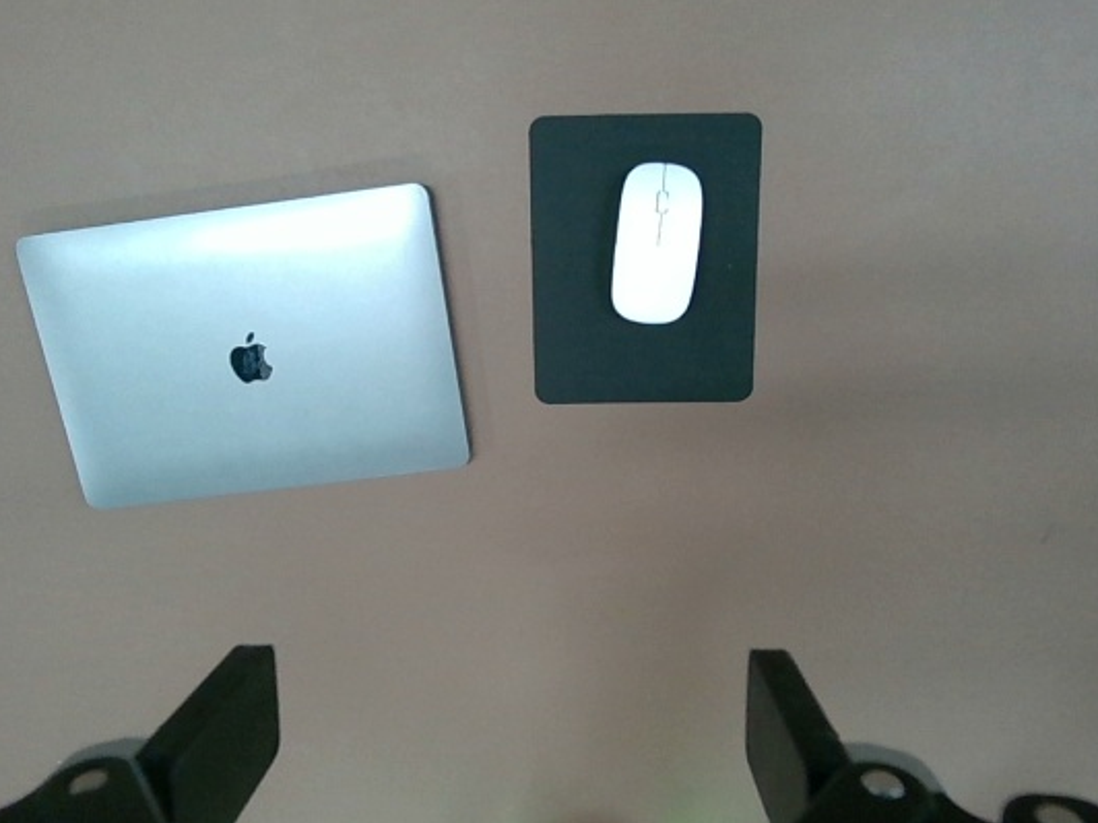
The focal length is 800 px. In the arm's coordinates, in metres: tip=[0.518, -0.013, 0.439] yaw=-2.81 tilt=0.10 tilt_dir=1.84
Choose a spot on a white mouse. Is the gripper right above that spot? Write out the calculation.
White mouse: pixel (659, 236)
Spot straight below the gripper: (551, 357)
Offset right in the picture ≈ 0.078 m
Offset up in the picture ≈ 0.088 m
Picture right, in the arm's axes = (cos(yaw), sin(yaw)) = (cos(-2.81), sin(-2.81)) = (-0.946, -0.326)
Picture up, in the arm's axes = (-sin(yaw), cos(yaw)) = (0.326, -0.946)
Move = offset right × picture right + offset up × picture up = 0.078 × (-0.946, -0.326) + 0.088 × (0.326, -0.946) = (-0.045, -0.109) m
Goal = tip + move = (0.518, -0.013) + (-0.045, -0.109) = (0.473, -0.122) m
Length of the move = √((-0.045)² + (-0.109)²) = 0.118 m
Lined up (within 0.02 m)? 0.118 ≥ 0.02, so no
